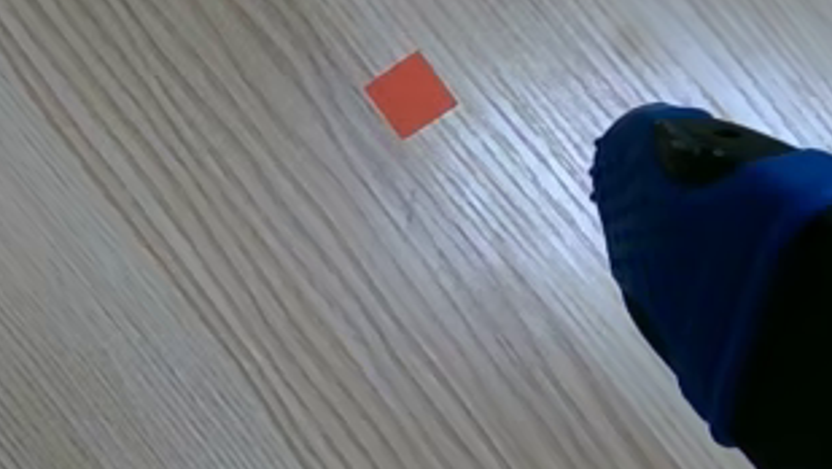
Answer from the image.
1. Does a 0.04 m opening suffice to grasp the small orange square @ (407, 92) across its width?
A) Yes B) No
A
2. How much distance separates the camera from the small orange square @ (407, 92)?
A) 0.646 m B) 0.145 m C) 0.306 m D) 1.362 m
C
